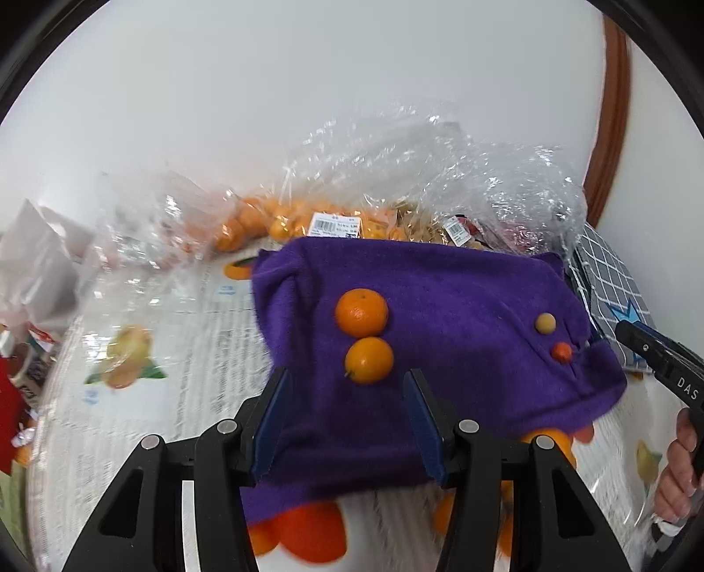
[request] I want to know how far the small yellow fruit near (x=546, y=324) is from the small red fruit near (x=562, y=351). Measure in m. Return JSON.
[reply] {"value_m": 0.04}
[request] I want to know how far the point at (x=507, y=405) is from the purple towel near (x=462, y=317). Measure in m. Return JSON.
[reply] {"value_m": 0.10}
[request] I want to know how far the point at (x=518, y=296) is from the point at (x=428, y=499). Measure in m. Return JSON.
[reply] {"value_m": 0.25}
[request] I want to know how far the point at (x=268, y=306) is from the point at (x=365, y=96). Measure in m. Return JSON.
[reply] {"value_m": 0.32}
